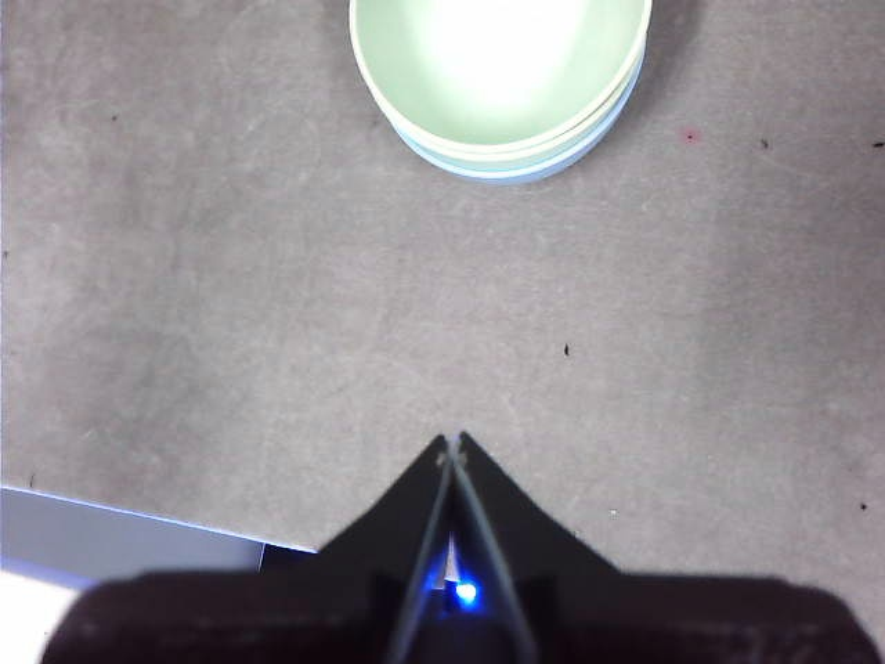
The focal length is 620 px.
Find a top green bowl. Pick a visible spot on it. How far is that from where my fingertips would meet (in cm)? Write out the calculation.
Where the fingertips would meet: at (452, 450), depth ≈ 13.4 cm
Top green bowl: at (477, 76), depth ≈ 37.1 cm
Ahead = object depth - fingertip depth = 37.1 - 13.4 = 23.7 cm
Right of the fingertips ≈ 1.5 cm
Down from the fingertips ≈ -17.6 cm
Total distance = √(ahead² + right² + down²) = √(23.7² + 1.5² + (-17.6)²) = 29.6 cm
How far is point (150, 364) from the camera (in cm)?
39.6
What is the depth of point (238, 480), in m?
0.371
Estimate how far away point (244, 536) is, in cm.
36.5
